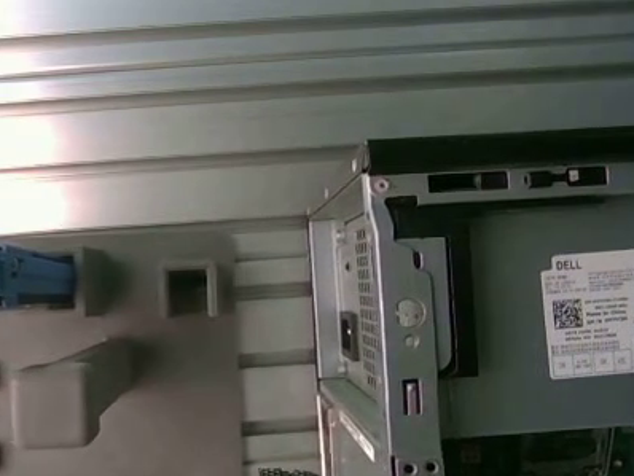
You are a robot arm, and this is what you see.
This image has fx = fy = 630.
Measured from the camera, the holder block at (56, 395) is 215 millimeters away.
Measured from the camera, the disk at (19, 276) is 239 millimeters away.
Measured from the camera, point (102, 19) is 372 millimeters away.
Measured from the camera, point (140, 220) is 366 millimeters away.
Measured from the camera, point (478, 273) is 223 millimeters away.
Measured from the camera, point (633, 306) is 230 millimeters away.
